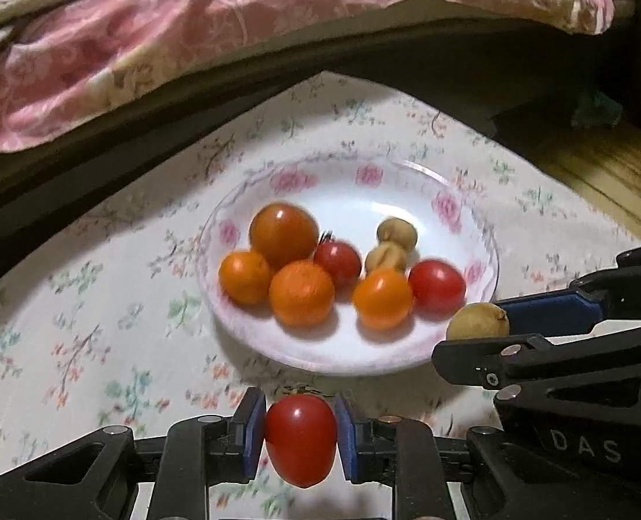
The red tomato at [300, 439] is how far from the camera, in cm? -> 13.2 cm
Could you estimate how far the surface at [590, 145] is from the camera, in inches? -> 38.7 in
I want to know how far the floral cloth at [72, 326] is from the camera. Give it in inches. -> 10.1 in
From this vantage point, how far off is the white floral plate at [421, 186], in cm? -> 30.5 cm
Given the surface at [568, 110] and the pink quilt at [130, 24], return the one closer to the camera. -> the pink quilt at [130, 24]
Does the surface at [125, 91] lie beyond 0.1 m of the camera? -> yes
